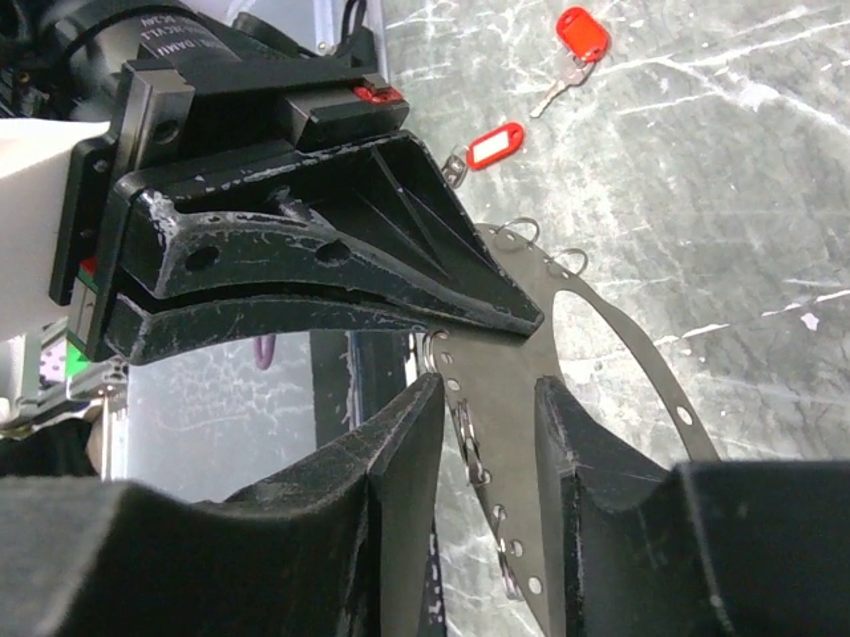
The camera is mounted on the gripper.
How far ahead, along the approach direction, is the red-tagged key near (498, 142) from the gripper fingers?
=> Estimated 26.5 cm.
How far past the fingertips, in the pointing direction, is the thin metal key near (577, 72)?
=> It's 27.6 cm.
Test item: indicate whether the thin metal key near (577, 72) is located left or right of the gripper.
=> Right, no doubt.
